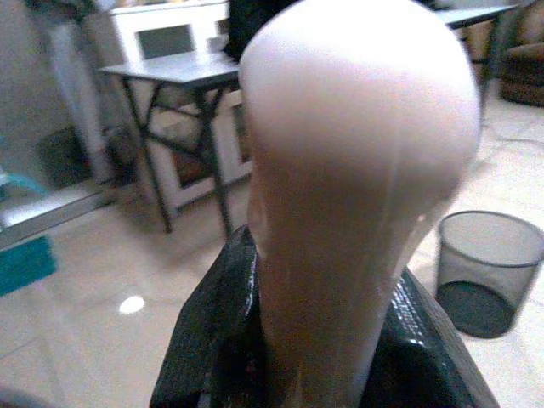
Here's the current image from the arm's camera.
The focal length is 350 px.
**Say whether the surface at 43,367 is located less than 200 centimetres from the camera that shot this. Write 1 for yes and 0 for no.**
1

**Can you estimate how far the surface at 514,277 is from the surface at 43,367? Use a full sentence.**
The straight-line distance between the surface at 43,367 and the surface at 514,277 is 119.5 centimetres.

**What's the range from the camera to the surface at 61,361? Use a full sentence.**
The distance between the lens and the surface at 61,361 is 91.3 centimetres.

